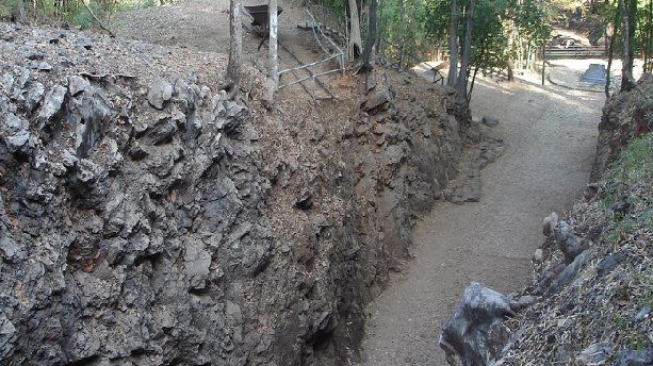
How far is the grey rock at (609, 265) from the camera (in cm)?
552.7
